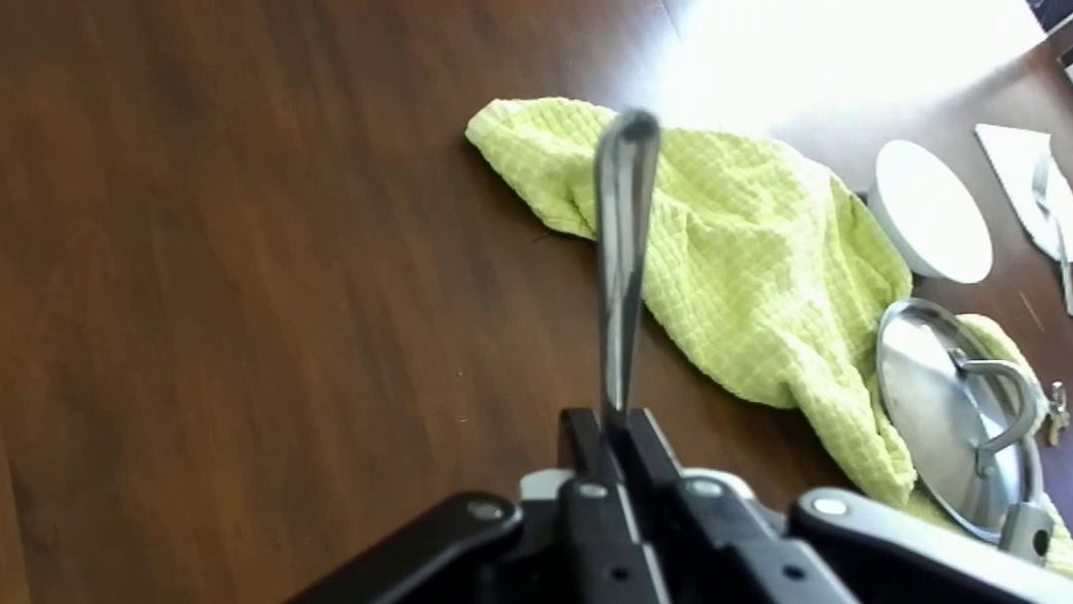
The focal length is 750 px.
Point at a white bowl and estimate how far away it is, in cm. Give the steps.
Pixel: (918, 200)
Opposite edges: (882, 149), (975, 281)
Apparent size = sqrt((975 - 882)**2 + (281 - 149)**2) = 161 px
True size ~ 13.7 cm
Depth = focal length * true size / apparent size = 750 * 13.7 / 161 = 63.8 cm
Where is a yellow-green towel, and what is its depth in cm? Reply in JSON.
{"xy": [777, 273], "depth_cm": 50.0}
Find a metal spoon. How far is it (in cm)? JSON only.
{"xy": [627, 144], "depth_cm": 14.9}
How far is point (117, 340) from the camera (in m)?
0.34
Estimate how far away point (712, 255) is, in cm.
50.8
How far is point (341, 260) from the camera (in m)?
0.41
